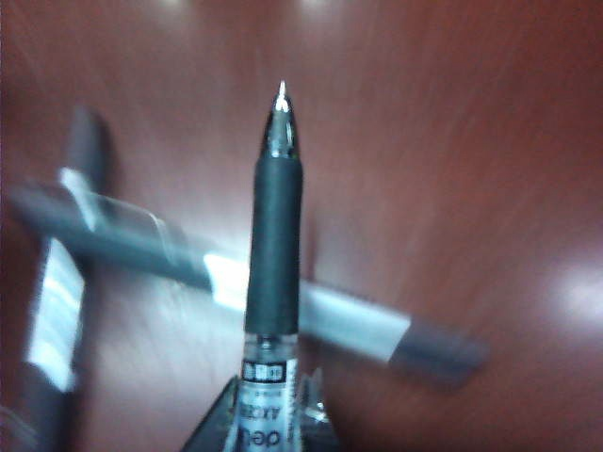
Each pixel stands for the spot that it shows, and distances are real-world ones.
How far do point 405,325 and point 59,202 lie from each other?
0.127 meters

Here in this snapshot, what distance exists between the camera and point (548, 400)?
132 millimetres

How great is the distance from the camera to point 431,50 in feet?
0.546

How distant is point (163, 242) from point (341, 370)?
2.85 inches

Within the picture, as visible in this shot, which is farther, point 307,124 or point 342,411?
point 307,124

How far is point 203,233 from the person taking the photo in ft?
0.493

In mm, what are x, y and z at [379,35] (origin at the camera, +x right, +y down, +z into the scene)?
(28, -74, 169)

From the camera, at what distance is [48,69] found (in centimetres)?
17.1

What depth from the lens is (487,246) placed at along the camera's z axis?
146 mm

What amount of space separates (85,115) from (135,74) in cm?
2.5

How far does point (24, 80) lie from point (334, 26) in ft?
0.408

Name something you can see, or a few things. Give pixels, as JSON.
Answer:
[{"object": "clear printed barrel", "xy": [265, 403]}]

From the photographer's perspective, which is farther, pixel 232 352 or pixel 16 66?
pixel 16 66

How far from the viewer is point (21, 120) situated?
0.165 metres

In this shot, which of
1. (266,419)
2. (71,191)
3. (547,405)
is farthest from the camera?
(71,191)

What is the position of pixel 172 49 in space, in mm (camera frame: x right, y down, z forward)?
(-53, -70, 171)

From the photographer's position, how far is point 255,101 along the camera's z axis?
0.164m

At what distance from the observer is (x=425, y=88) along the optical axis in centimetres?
16.2
